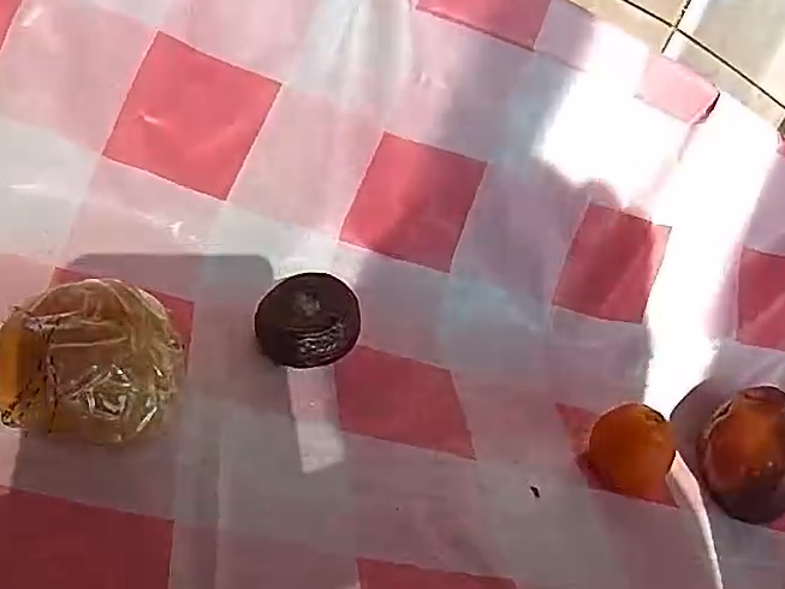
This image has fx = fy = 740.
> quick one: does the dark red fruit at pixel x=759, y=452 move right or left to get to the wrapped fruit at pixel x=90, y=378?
left
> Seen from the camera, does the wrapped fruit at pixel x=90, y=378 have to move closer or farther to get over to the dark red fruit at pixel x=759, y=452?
farther
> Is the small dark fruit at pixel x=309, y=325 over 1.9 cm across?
Yes.
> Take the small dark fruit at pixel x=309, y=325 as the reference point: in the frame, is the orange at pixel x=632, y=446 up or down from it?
down
